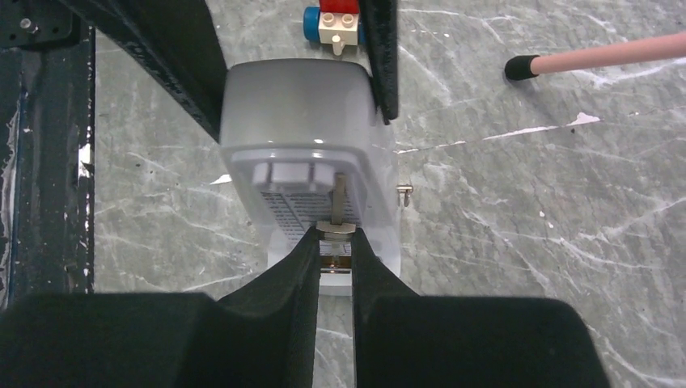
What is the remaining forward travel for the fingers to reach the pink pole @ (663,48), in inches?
Something like 4 inches.

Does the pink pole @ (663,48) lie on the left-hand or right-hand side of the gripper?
Right, judging by the image.

